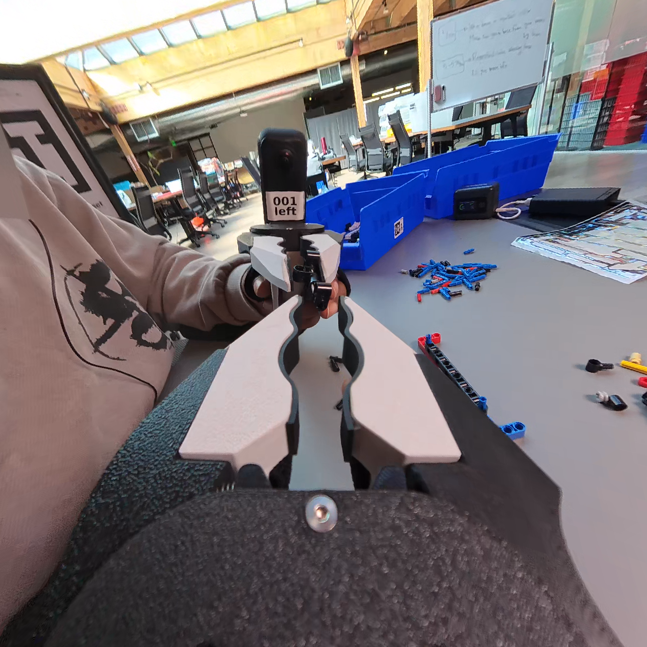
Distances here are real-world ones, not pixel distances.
Could you work out the distance between point (513, 260) and point (99, 8)? about 588.8cm
What's the distance to point (559, 65) from the camera position? about 389.6cm
Is point (513, 260) further back in the scene than point (99, 8)? nope
What's the camera's distance to point (161, 267)? about 36.9cm
Which is farther away in this picture, point (596, 113) or point (47, 544)? point (596, 113)
Give me the direct distance from point (446, 442) to point (47, 544). about 24.6cm
How far from the camera would you say point (446, 442) is? about 6.6cm
